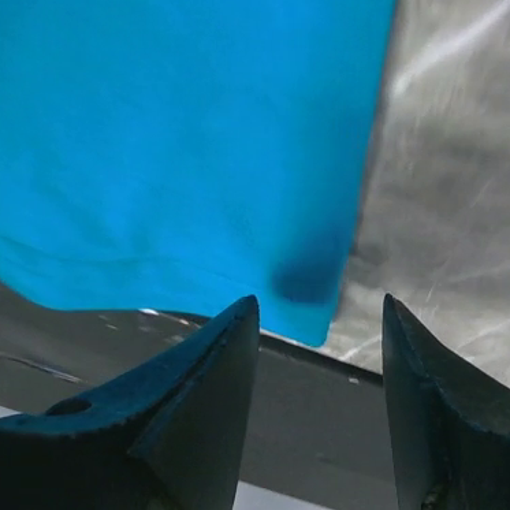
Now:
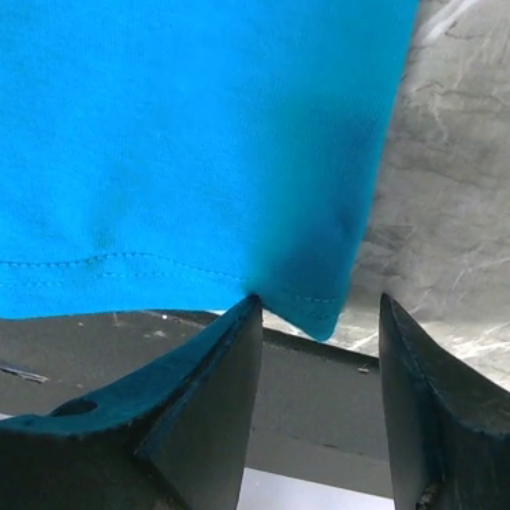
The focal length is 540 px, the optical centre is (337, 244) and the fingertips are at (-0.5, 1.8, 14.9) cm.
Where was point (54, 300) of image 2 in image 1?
[93, 297]
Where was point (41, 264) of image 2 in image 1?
[90, 262]
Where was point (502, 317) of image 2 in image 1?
[471, 331]
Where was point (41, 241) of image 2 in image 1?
[91, 242]
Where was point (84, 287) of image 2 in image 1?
[122, 285]
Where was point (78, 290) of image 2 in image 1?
[118, 287]
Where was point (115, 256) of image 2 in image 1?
[148, 259]
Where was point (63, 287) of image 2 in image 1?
[106, 284]
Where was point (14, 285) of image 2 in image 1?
[66, 279]
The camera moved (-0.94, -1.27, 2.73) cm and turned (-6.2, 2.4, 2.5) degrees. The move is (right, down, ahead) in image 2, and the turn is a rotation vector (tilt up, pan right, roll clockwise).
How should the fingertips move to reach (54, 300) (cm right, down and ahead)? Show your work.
In image 1: (93, 297)
Lens distortion: small
Without the rotation = (93, 297) rotated by (6.2, -2.4, -2.5) degrees = (68, 250)
Disparity in y = 250 - 300 = -50 px
Pixels from centre = 250 - 244 = 6 px
Depth = (focal length * move down - pixels from centre * move ahead) / disparity = (540 * (-1.27) - 6 * 2.73) / (-50) = (-685.8 - 16.38) / (-50) = -702.18 / (-50) = 14.0 cm
Right of the camera = (x - centre x) * depth / focal length = (54 - 337) * 14.0 / 540 = -7.3 cm
Down from the camera = (y - centre y) * depth / focal length = (300 - 244) * 14.0 / 540 = 1.5 cm
Offset = (right, down, depth) - fingertips = (-7.3, 1.5, 14.0) - (-0.5, 1.8, 14.9) = (-6.8, -0.3, -0.9) cm
Would the fingertips close on that exact spot? no
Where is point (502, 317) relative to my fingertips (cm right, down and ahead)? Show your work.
In image 1: (471, 331)
Lens distortion: small
Without the rotation = (471, 331) rotated by (6.2, -2.4, -2.5) degrees = (448, 266)
Disparity in x = 448 - 502 = -54 px
Pixels from centre = 448 - 337 = 111 px
Depth = (focal length * move right - pixels from centre * move ahead) / disparity = (540 * (-0.94) - 111 * 2.73) / (-54) = (-507.6 - 303.03) / (-54) = -810.63 / (-54) = 15.0 cm
Right of the camera = (x - centre x) * depth / focal length = (502 - 337) * 15.0 / 540 = 4.6 cm
Down from the camera = (y - centre y) * depth / focal length = (317 - 244) * 15.0 / 540 = 2.0 cm
Offset = (right, down, depth) - fingertips = (4.6, 2.0, 15.0) - (-0.5, 1.8, 14.9) = (5.1, 0.2, 0.1) cm
Would the fingertips close on that exact spot? no
